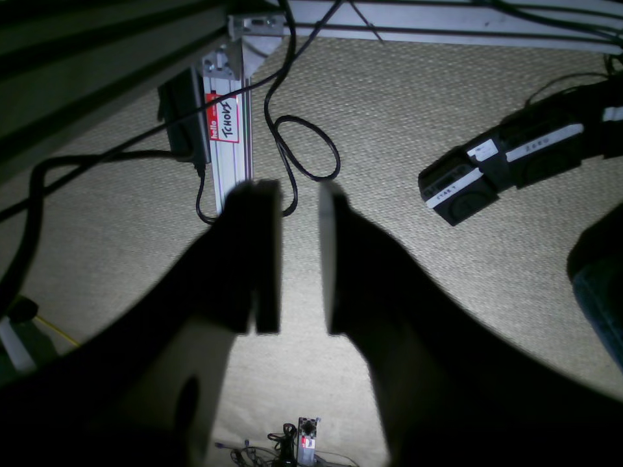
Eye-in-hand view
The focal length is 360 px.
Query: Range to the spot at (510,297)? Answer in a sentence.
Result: I'd say 32.9 inches.
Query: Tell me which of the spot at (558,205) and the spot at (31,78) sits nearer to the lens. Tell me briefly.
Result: the spot at (31,78)
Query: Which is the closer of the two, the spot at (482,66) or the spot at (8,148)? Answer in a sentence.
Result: That's the spot at (8,148).
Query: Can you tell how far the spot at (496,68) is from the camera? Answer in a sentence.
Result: The depth is 22.0 inches.
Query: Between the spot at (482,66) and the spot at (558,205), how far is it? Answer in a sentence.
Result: That's roughly 12.5 inches.
